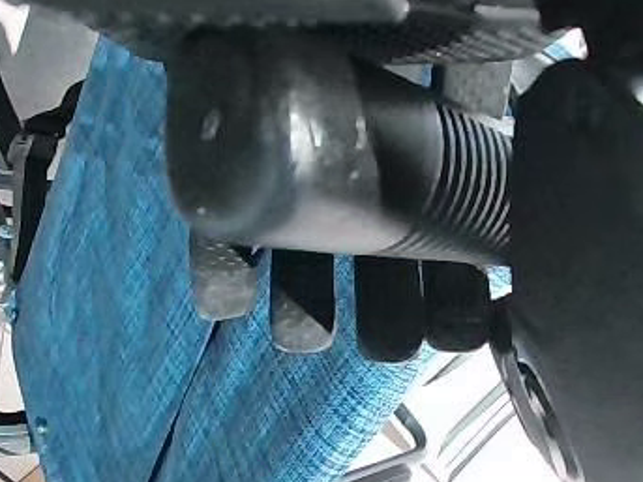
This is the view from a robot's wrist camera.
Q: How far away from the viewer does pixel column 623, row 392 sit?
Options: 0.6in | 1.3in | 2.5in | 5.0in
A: 2.5in
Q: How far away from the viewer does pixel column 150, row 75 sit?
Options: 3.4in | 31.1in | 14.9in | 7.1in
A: 14.9in
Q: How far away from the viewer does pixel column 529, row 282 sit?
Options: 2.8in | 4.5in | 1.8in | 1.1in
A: 2.8in
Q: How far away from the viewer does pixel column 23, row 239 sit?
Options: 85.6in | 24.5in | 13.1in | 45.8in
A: 24.5in
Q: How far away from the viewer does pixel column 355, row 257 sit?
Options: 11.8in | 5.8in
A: 5.8in
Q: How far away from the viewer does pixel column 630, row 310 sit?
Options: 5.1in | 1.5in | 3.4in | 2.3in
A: 2.3in
